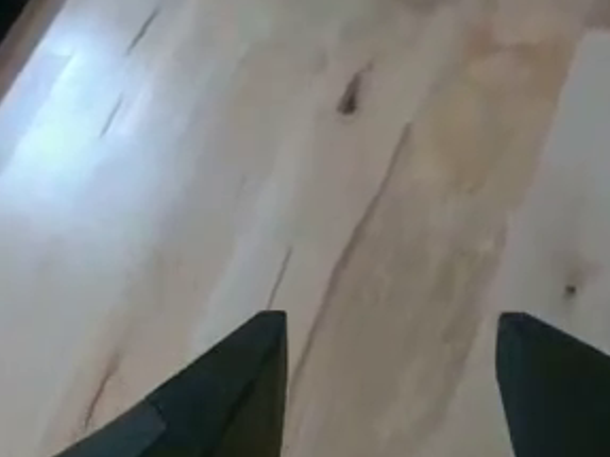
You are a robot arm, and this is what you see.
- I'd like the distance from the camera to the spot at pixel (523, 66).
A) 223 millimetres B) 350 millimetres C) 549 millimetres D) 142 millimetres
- A)
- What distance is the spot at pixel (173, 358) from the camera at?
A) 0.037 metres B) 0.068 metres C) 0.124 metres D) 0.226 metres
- D)
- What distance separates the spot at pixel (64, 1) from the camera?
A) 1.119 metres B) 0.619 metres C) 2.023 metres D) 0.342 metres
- D)
